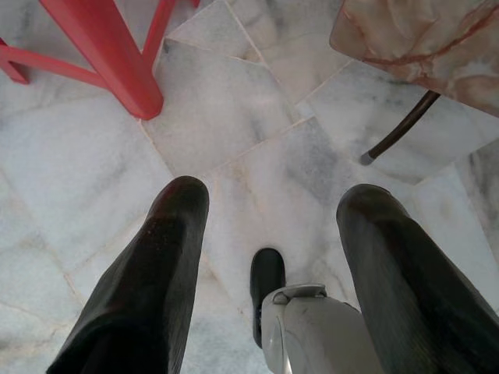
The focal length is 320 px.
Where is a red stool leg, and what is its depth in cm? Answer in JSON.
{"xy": [94, 25], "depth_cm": 42.3}
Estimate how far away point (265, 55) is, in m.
0.718
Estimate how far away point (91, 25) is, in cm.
42.0
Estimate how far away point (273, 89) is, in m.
0.704
